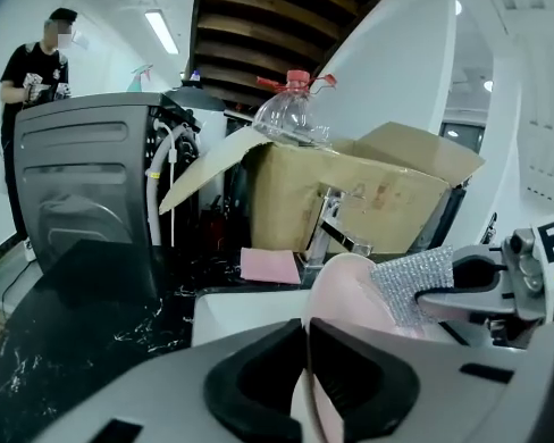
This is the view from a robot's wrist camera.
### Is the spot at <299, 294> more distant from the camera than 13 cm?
yep

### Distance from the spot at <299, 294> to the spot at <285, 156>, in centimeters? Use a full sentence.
The segment joining the spot at <285, 156> and the spot at <299, 294> has a length of 25.6 cm.

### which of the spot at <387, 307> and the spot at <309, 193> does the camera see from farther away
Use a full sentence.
Of the two, the spot at <387, 307> and the spot at <309, 193>, the farther is the spot at <309, 193>.

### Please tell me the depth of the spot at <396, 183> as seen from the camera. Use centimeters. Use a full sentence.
From where the picture was taken, the spot at <396, 183> is about 34.9 cm away.

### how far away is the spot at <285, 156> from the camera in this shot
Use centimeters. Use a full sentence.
From the lens, the spot at <285, 156> is about 30.1 cm away.

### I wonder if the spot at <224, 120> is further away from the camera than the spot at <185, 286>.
yep

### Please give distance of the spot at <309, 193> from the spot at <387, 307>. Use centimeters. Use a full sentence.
The spot at <309, 193> and the spot at <387, 307> are 24.6 cm apart.

